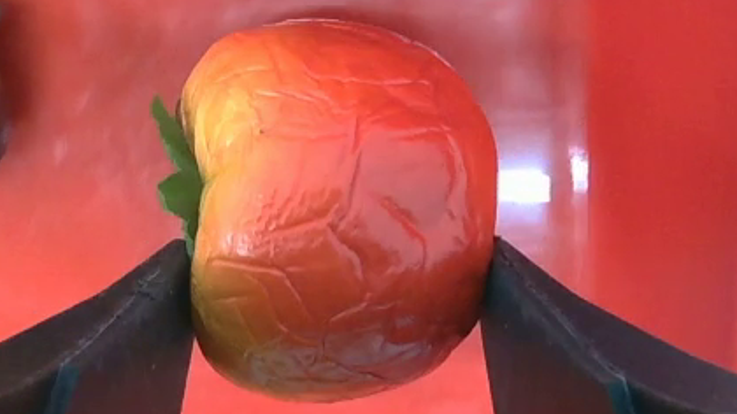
Prompt: distance gripper fingertips→the red-orange toy fruit seen at (343, 146), in m? Reply in plain English.
Response: About 0.038 meters.

